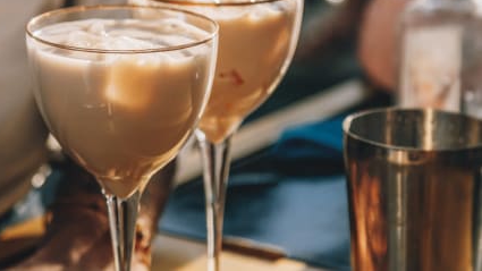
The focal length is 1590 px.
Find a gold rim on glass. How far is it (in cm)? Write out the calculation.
Location: (127, 7)
Endpoints: (27, 25), (216, 30)
Size in pixels = √((216 - 27)² + (30 - 25)²) = 189 px
Actual size ≈ 8.5 cm
Distance = focal length × actual size / size in pixels = 1590 × 8.5 / 189 = 71.5 cm
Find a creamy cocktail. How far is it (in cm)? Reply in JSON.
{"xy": [239, 30], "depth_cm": 76.2}
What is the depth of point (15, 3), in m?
0.960
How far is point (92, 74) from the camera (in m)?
0.677
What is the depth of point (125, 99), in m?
0.680
